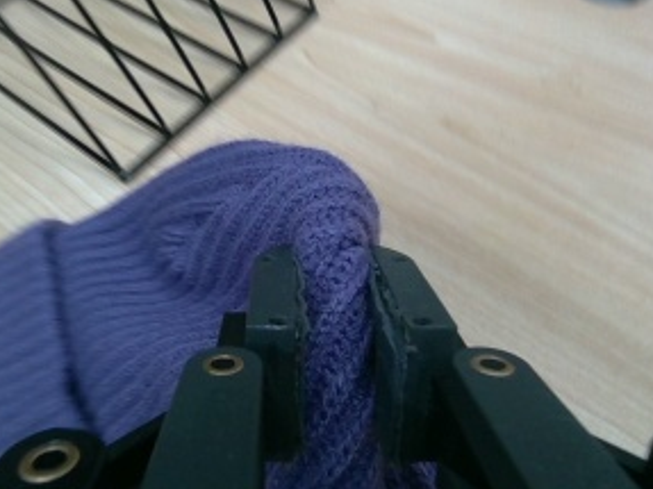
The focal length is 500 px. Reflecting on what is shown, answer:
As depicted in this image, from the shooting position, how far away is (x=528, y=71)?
0.281m

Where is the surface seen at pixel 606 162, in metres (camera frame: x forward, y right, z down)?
(0.250, 0.135, -0.040)

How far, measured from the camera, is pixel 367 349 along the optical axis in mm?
92

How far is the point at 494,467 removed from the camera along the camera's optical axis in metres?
0.056

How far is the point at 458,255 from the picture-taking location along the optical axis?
225 millimetres

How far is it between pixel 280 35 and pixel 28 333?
0.703ft

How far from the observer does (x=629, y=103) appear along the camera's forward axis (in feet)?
0.880

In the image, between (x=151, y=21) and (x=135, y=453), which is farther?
(x=151, y=21)

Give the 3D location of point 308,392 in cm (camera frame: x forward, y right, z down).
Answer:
(8.8, -0.3, 2.7)

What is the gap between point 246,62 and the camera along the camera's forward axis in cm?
28.6

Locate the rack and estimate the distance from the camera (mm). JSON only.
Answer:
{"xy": [135, 51], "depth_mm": 294}

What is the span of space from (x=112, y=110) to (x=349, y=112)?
0.133 m

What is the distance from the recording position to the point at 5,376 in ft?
0.589

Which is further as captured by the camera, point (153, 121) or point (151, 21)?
point (151, 21)

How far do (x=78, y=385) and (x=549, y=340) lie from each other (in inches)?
7.23

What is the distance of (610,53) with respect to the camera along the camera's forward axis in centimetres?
28.7

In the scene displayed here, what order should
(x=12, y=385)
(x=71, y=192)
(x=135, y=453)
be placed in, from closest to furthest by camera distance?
(x=135, y=453)
(x=12, y=385)
(x=71, y=192)

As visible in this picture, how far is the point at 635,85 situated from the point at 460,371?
27.1 centimetres

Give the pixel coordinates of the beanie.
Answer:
(251, 230)
